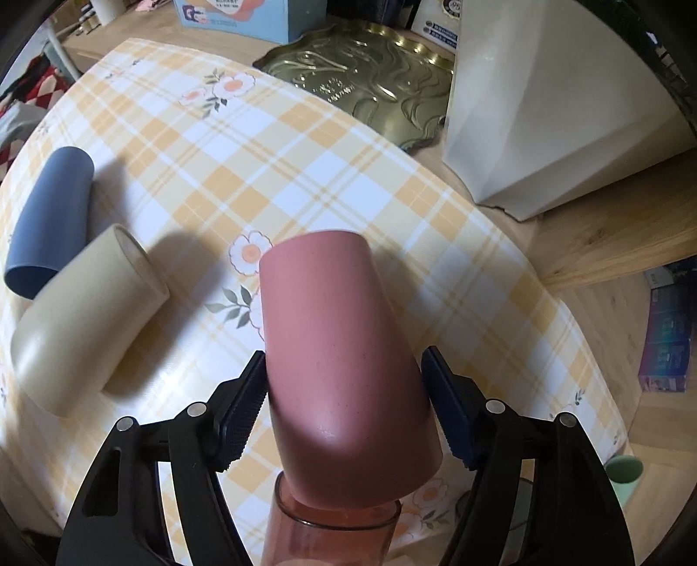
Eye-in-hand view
<question>From this vantage point, how far off is the pink cup at [352, 415]? Use a full sentence.</question>
<answer>From the look of it, the pink cup at [352, 415] is 0.082 meters from the camera.</answer>
<question>is the pink cup at [352, 415] over 0.1 meters wide
(Y/N)</question>
<answer>N</answer>
